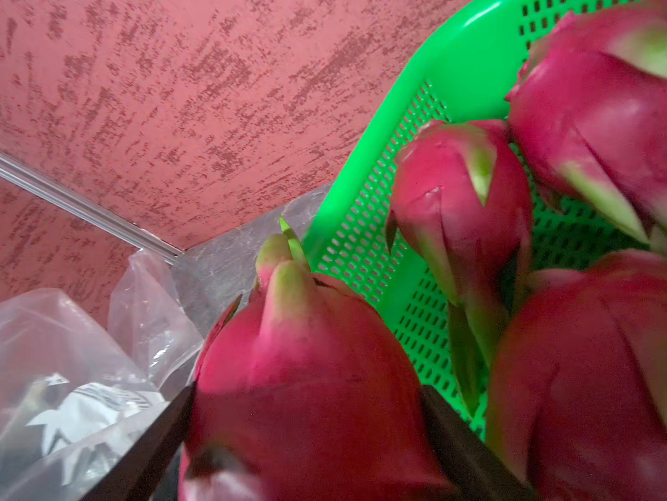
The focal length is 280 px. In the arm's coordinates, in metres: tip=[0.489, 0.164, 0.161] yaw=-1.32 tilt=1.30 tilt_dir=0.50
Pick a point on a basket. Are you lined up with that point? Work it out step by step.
Basket: pixel (455, 82)
Where the gripper would land if lowered vertically: (311, 405)
Offset right in the picture ≈ 0.102 m
Offset up in the picture ≈ 0.236 m
Picture right, in the arm's axes = (cos(yaw), sin(yaw)) = (cos(-1.32), sin(-1.32)) = (0.248, -0.969)
Picture up, in the arm's axes = (-sin(yaw), cos(yaw)) = (0.969, 0.248)
Move = offset right × picture right + offset up × picture up = 0.102 × (0.248, -0.969) + 0.236 × (0.969, 0.248) = (0.254, -0.040) m
Goal = tip + move = (0.489, 0.164) + (0.254, -0.040) = (0.743, 0.124) m
Length of the move = √(0.254² + (-0.040)²) = 0.257 m
Lined up (within 0.02 m)? 0.257 ≥ 0.02, so no
